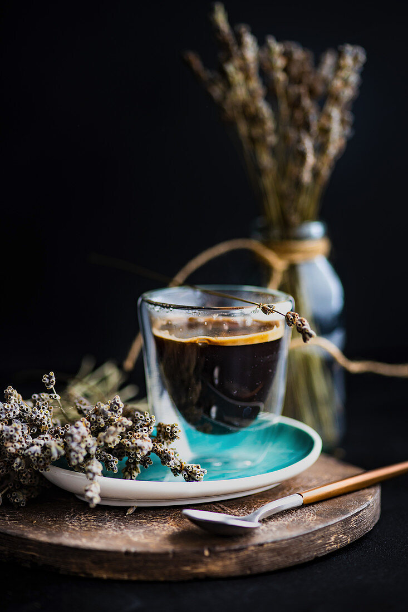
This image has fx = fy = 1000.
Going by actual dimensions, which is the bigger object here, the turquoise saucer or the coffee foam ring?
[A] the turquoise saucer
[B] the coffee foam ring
[A] the turquoise saucer
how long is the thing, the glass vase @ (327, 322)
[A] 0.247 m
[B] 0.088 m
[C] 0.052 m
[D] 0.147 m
[D] 0.147 m
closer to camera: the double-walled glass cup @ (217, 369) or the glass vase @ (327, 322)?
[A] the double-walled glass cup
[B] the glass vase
[A] the double-walled glass cup
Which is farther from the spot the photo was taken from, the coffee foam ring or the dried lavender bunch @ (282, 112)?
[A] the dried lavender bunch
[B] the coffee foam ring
[A] the dried lavender bunch
